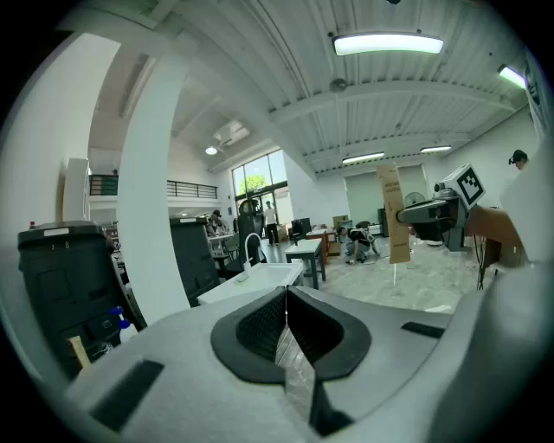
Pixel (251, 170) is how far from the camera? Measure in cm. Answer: 644.4
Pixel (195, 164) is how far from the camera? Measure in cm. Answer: 569.2
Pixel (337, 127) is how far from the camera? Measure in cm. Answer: 222.9
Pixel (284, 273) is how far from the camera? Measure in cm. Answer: 101.5
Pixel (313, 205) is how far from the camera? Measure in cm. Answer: 523.7
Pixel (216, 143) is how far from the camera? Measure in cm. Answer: 543.5
